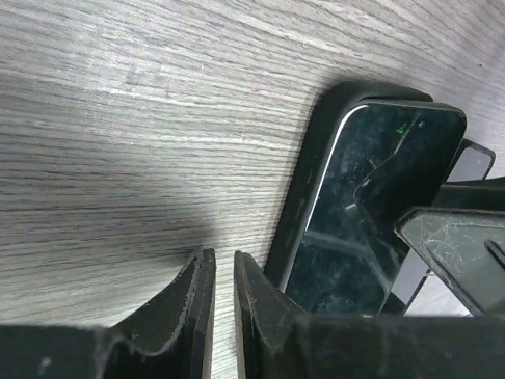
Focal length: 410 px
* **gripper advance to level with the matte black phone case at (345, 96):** 4.4 cm.
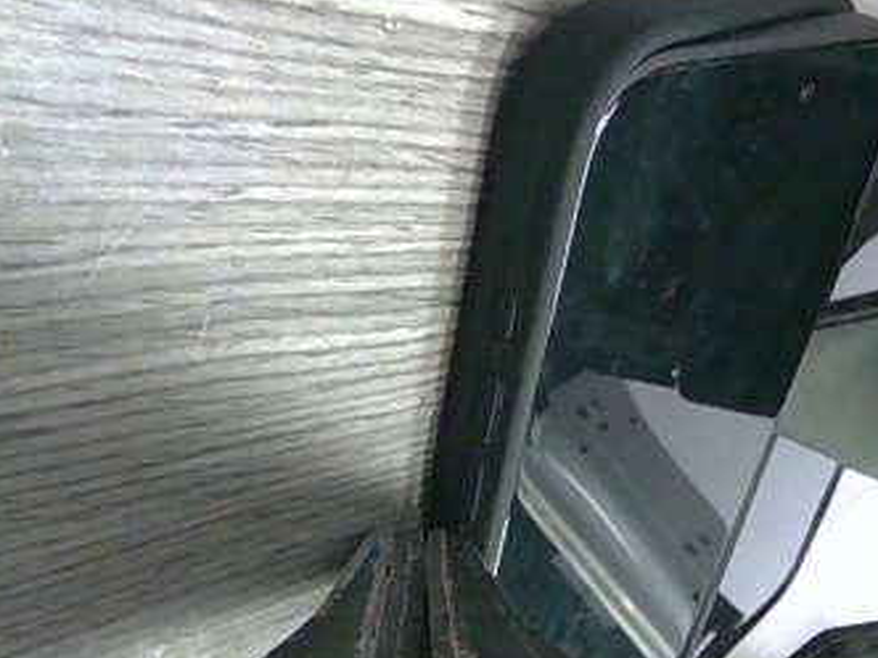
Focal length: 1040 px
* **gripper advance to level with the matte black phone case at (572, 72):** 2.2 cm.
